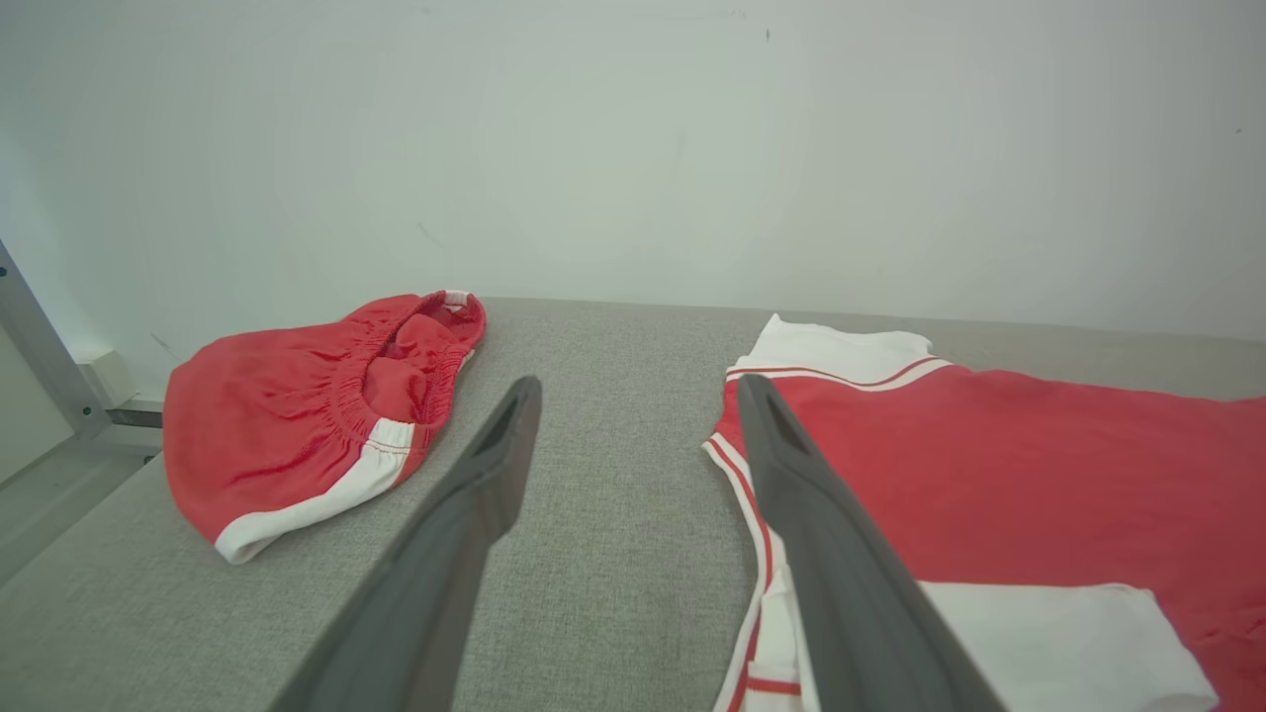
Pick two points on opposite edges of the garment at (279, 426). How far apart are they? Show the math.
Real size ≈ 21.5 cm
Endpoints: (169, 482), (484, 323)
Apparent size = √((484 − 169)² + (482 − 323)²) = 353 px
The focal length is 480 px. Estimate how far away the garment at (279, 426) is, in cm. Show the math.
Distance = focal length × real size / apparent size = 480 × 21.5 / 353 = 29.2 cm
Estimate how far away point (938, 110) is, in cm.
52.4
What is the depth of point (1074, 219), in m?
0.57
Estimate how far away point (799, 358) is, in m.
0.37
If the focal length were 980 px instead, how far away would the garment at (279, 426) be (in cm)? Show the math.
Distance = focal length × real size / apparent size = 980 × 21.5 / 353 = 59.7 cm
